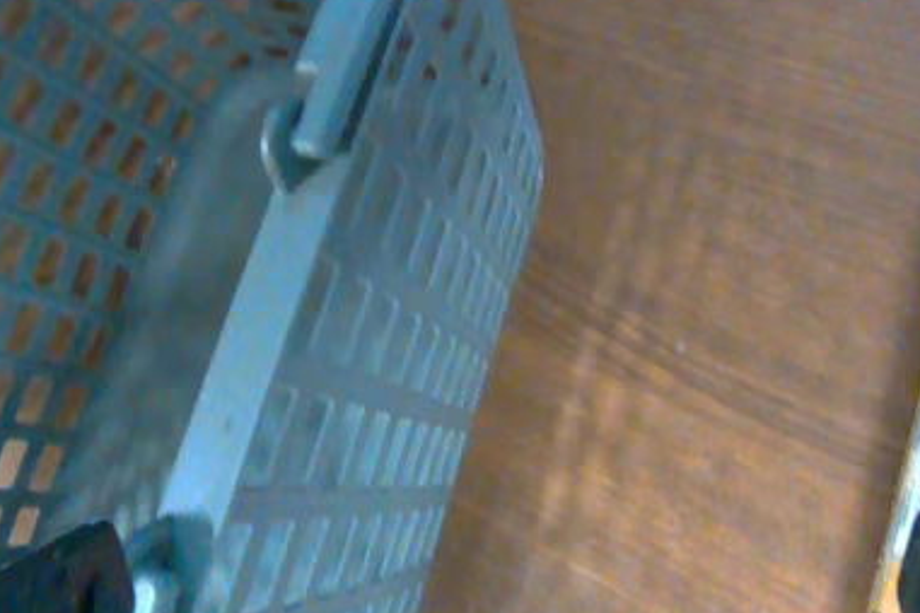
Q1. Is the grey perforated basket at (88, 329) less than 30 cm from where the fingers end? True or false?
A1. false

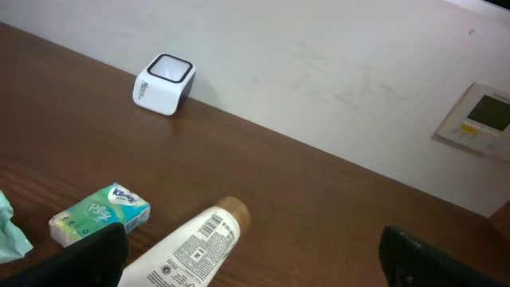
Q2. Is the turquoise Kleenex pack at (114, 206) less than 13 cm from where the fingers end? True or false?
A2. false

